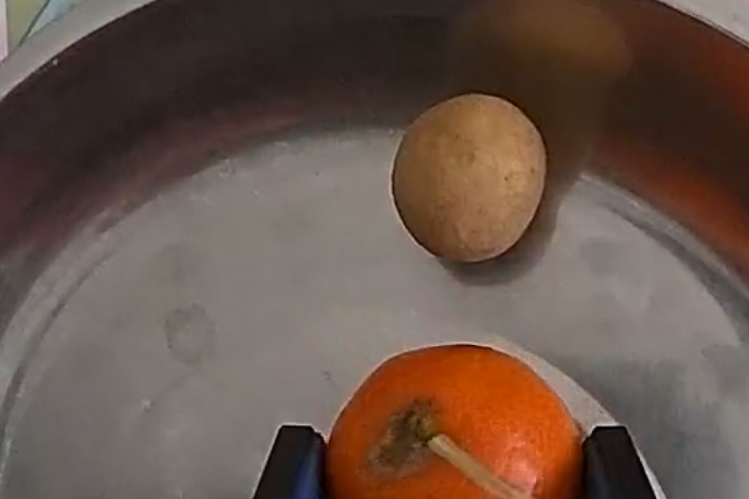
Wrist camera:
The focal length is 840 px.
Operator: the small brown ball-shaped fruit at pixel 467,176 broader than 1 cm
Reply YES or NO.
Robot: YES
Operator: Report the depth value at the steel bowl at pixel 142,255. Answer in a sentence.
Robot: The z-distance from the camera to the steel bowl at pixel 142,255 is 15.7 cm.
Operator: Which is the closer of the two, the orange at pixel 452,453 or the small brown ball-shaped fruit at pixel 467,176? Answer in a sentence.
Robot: Depth-wise, of the orange at pixel 452,453 and the small brown ball-shaped fruit at pixel 467,176, the nearer is the orange.
